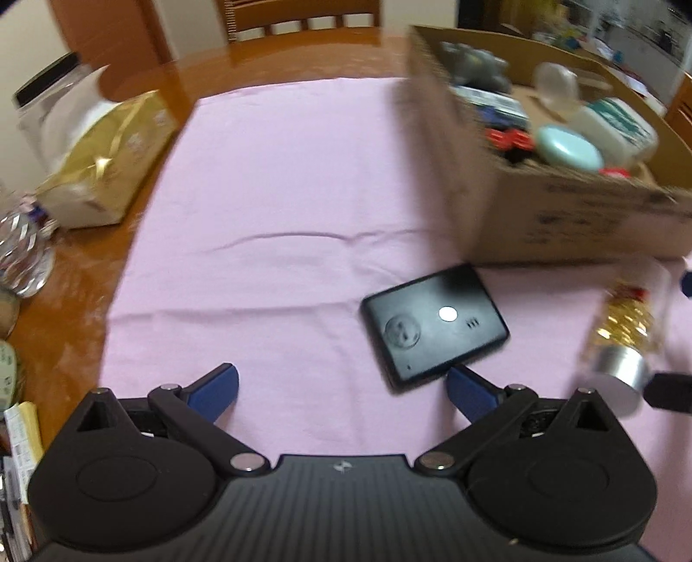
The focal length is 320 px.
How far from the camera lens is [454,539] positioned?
3.8 cm

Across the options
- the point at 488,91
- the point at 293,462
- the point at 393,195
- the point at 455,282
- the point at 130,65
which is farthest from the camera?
the point at 130,65

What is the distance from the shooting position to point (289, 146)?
0.790ft

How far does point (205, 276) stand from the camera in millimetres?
185

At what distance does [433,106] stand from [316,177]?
0.336ft

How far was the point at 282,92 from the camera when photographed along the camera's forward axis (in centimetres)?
29.1

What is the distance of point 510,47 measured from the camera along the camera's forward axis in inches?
9.35

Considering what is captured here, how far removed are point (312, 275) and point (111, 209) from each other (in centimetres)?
18.1

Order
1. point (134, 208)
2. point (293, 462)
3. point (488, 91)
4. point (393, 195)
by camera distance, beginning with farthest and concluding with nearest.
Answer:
1. point (488, 91)
2. point (134, 208)
3. point (393, 195)
4. point (293, 462)

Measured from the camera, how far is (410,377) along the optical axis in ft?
0.476

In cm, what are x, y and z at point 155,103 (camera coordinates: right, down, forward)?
(-18.0, -18.1, 23.4)

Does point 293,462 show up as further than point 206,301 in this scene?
No

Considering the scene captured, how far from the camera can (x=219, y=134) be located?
0.261 meters

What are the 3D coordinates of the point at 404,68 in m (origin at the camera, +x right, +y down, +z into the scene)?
(0.074, -0.265, 0.313)

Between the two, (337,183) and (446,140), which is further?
(337,183)

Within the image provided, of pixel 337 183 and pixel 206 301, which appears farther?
pixel 337 183

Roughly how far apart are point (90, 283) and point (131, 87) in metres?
0.454

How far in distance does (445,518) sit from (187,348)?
160 mm

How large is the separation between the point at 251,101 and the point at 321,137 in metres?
0.115

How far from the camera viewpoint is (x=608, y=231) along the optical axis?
14.1 cm

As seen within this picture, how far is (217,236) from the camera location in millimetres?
200

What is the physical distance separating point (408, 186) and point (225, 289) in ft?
0.449

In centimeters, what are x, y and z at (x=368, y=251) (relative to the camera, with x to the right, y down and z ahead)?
(1.5, -2.3, 18.6)
